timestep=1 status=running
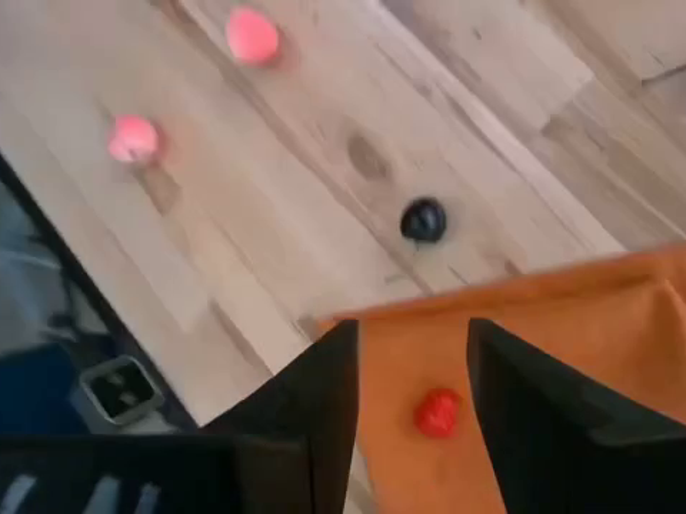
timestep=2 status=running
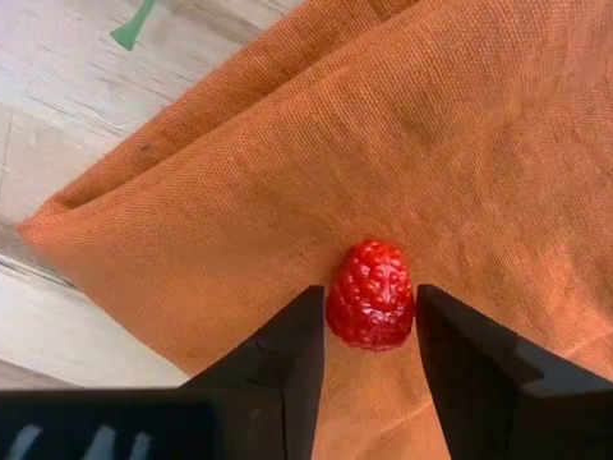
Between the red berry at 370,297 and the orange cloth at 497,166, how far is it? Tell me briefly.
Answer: Roughly 4.2cm.
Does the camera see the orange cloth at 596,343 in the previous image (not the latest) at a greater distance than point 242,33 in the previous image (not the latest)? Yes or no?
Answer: No.
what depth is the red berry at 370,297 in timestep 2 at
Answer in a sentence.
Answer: I'd estimate 9.8cm.
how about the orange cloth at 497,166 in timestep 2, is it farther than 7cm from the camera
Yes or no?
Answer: Yes.
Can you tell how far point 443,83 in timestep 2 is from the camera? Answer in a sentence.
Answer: Point 443,83 in timestep 2 sits about 8.2cm away.
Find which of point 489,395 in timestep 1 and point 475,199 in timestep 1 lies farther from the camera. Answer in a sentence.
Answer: Point 475,199 in timestep 1, it's more distant.
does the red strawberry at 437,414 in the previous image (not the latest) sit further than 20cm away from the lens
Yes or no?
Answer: Yes.
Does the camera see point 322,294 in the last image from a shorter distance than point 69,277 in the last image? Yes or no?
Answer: Yes.
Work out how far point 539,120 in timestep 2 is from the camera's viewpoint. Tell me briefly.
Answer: About 8.7cm from the camera.
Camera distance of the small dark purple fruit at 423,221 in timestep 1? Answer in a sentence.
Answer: The small dark purple fruit at 423,221 in timestep 1 sits about 23.7cm away.
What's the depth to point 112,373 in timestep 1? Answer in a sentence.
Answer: Its depth is about 36.0cm.
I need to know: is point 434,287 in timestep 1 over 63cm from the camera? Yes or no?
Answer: No.
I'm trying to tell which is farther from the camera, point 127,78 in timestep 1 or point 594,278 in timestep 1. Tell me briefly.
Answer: Point 127,78 in timestep 1.
